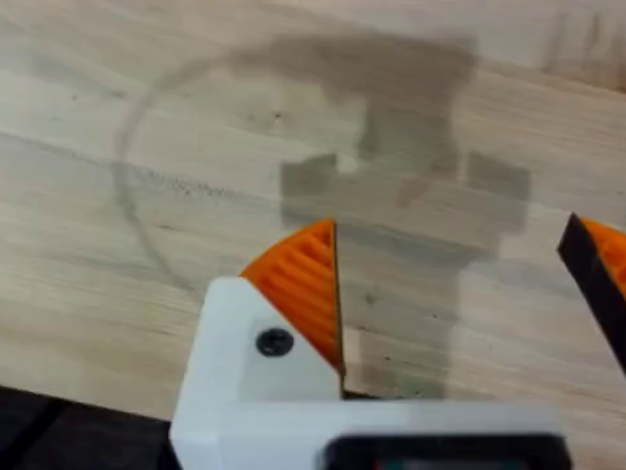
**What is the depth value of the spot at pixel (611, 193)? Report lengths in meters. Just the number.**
0.342

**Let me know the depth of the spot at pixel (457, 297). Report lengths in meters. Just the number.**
0.359

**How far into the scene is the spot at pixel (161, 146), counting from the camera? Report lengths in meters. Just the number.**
0.348

